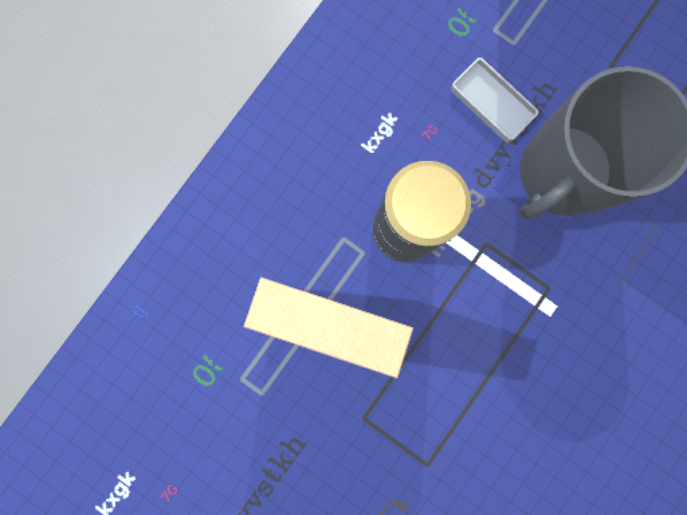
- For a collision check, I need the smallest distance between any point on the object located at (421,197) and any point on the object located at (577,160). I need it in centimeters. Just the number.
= 5.5
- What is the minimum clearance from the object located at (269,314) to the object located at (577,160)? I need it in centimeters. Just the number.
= 12.4
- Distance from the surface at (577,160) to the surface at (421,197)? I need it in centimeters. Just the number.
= 11.0
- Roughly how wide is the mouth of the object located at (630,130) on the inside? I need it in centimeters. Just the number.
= 8.0
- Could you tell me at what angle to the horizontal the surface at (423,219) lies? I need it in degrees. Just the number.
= 0
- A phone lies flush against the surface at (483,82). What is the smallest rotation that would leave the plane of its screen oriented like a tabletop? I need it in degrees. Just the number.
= 0
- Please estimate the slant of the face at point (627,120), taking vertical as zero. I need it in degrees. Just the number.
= 2
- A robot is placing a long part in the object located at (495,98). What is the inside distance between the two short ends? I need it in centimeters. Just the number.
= 6.5
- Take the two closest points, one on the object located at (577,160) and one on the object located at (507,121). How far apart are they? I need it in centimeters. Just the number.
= 1.0
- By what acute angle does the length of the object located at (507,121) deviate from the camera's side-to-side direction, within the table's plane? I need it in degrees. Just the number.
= 44
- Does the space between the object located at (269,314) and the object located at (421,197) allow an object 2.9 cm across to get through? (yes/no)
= Yes.
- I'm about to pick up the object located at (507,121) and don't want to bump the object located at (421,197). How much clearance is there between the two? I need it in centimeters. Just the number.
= 8.7
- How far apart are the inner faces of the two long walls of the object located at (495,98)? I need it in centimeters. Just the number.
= 3.1
